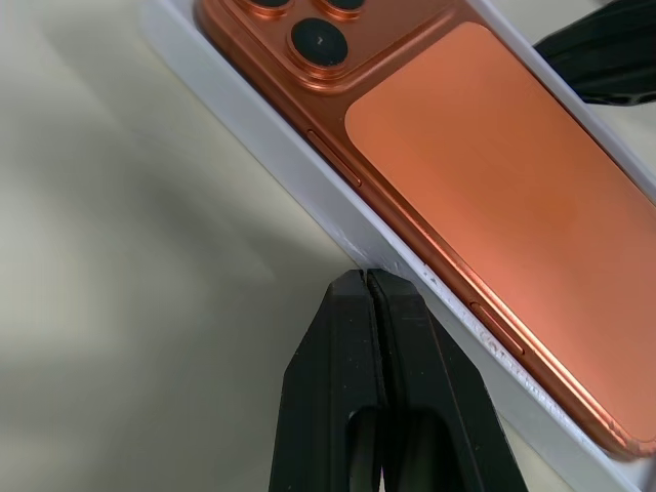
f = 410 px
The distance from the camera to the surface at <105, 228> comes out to 0.092 m.
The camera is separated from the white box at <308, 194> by 0.097 m.
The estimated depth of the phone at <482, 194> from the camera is 0.096 m.
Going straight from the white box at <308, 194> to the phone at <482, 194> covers 0.042 m.
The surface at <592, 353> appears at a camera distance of 0.091 m.
